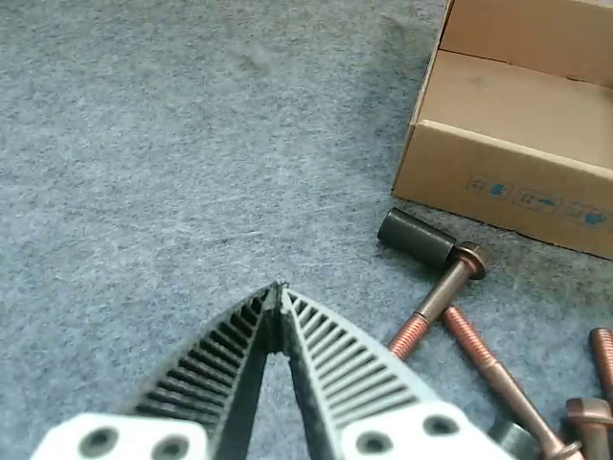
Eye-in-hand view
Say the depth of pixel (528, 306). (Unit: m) 0.198 m.
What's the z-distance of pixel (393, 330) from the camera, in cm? 19.0 cm.
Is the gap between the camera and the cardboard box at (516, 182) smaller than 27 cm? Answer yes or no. Yes.
